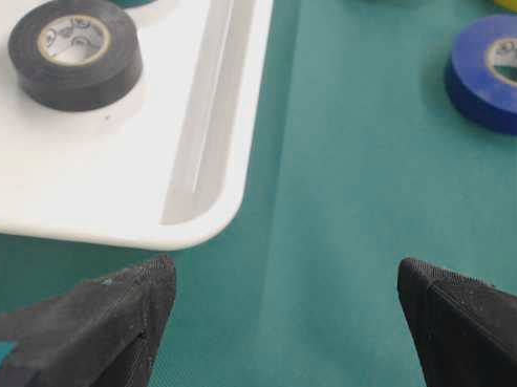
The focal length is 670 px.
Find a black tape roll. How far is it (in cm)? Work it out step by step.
Location: (74, 52)
Endpoints: (9, 55), (139, 55)
Apparent size = 139 − 9 = 130 px
True size ≈ 6.6 cm
Depth = focal length × true size ÷ apparent size = 670 × 6.6 ÷ 130 = 34.0 cm
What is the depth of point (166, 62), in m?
0.373
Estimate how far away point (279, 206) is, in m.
0.334
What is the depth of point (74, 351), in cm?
10.6
